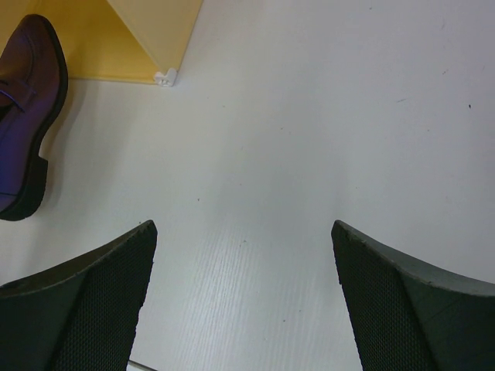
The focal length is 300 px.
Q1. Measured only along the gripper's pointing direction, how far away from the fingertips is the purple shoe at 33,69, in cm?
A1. ~32.5 cm

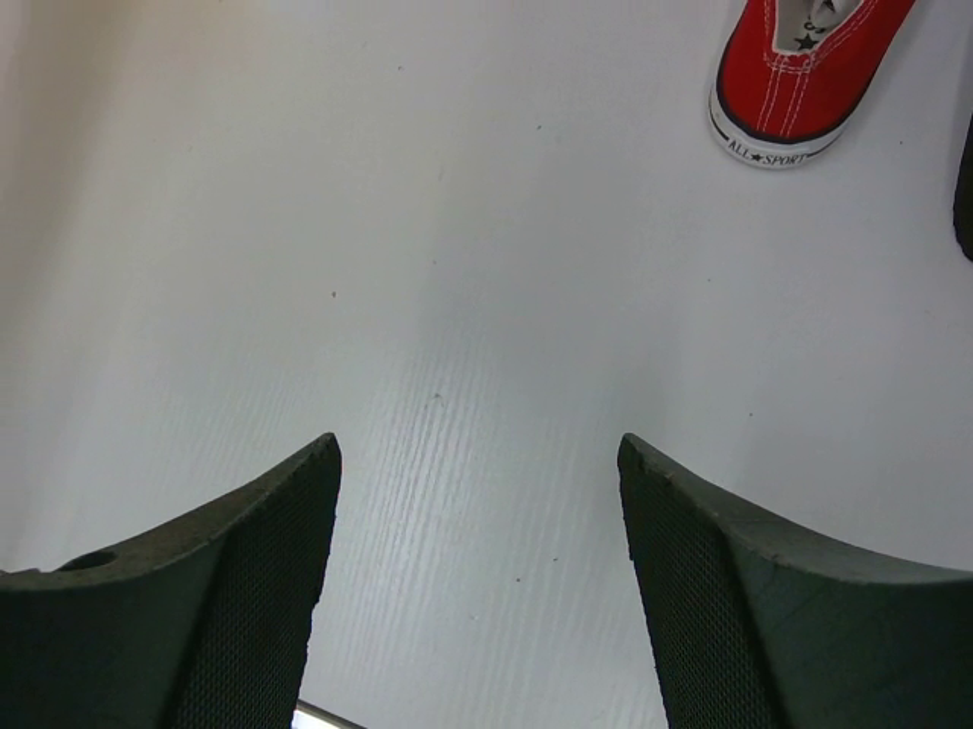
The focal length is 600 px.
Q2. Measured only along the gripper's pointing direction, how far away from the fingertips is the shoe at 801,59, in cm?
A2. ~14.7 cm

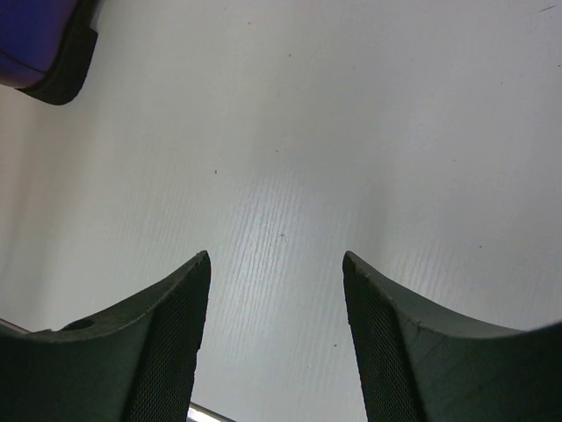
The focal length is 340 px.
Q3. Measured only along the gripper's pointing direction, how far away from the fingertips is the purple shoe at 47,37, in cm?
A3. ~24.1 cm

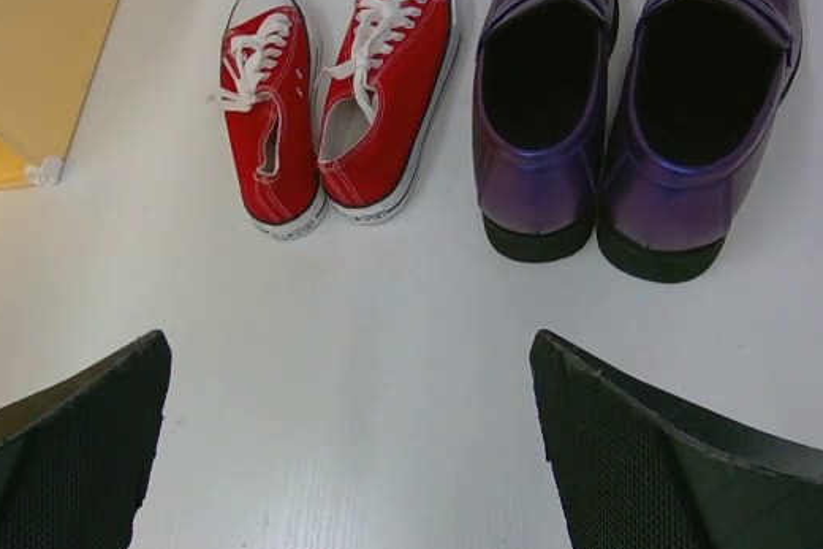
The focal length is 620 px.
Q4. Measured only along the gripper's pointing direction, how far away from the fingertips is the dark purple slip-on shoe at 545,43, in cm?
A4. ~27.3 cm

